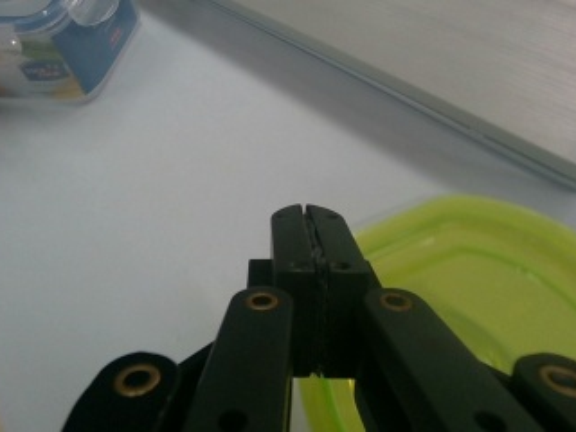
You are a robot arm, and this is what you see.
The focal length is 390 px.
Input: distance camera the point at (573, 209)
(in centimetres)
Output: 20.2 centimetres
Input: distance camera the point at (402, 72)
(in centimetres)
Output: 24.4 centimetres
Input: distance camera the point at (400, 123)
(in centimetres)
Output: 24.1 centimetres
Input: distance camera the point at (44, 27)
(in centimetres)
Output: 22.0 centimetres
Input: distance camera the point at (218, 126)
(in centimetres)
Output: 25.3 centimetres
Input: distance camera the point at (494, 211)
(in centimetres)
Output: 20.2 centimetres
